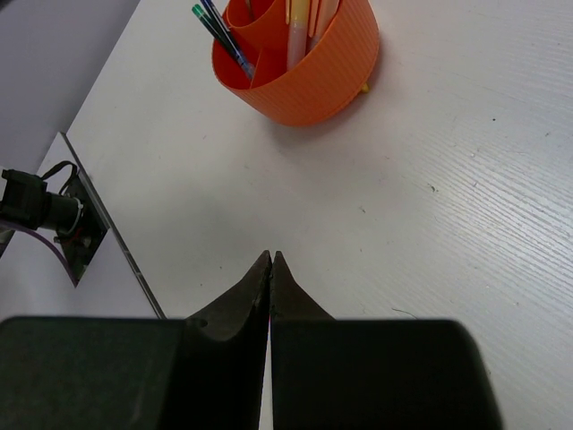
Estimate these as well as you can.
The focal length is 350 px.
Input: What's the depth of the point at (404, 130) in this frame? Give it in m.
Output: 0.313 metres
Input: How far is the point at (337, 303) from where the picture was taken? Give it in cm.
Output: 30.8 centimetres
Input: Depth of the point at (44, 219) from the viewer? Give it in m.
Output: 0.561 metres
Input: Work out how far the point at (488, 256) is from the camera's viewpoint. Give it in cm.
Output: 25.0 centimetres
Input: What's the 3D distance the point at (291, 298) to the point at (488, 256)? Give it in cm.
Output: 21.2 centimetres
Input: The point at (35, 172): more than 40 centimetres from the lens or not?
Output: yes
